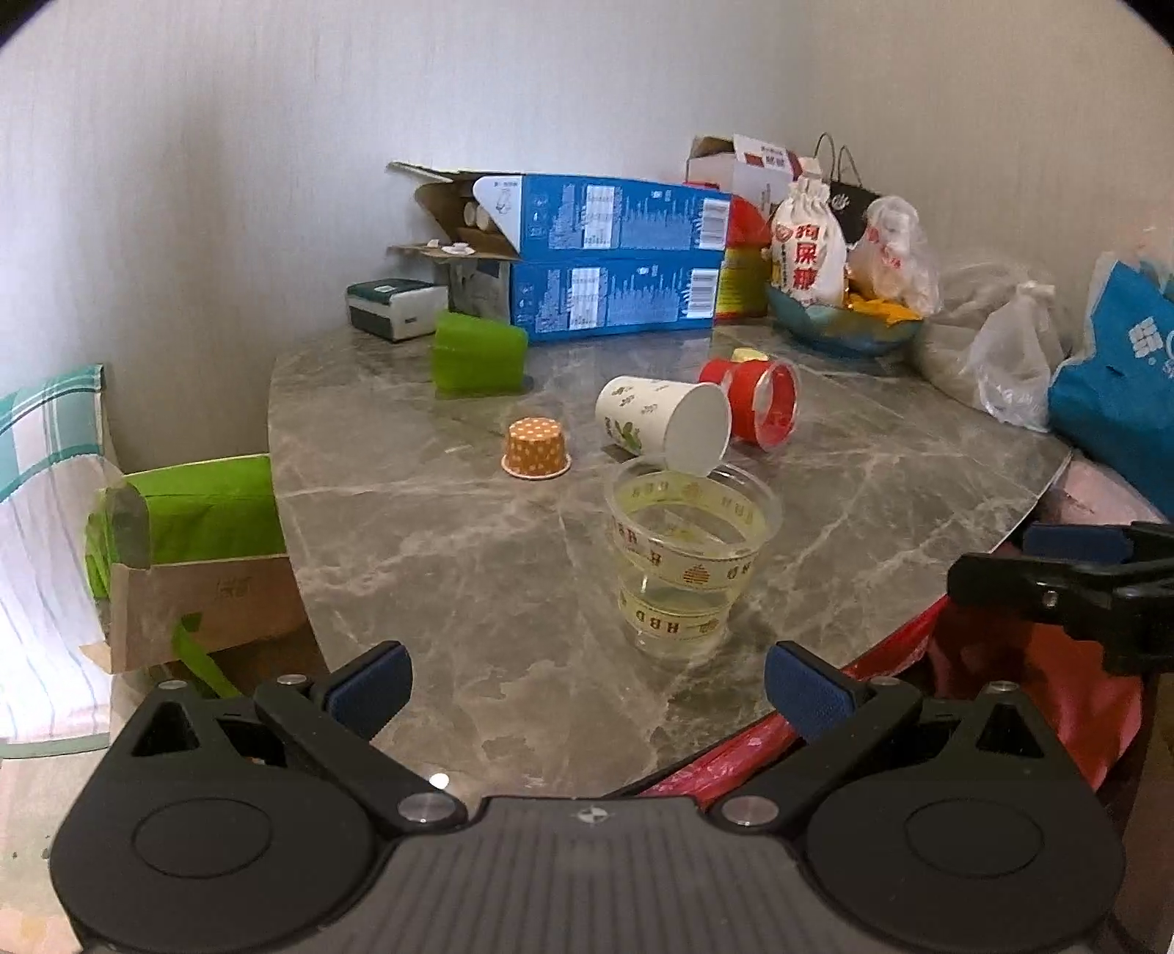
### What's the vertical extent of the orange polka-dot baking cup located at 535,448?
2.9 centimetres

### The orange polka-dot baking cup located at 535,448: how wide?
4.2 centimetres

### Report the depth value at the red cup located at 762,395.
39.6 centimetres

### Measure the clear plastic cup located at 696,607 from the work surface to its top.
7.2 centimetres

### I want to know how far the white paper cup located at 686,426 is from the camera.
35.1 centimetres

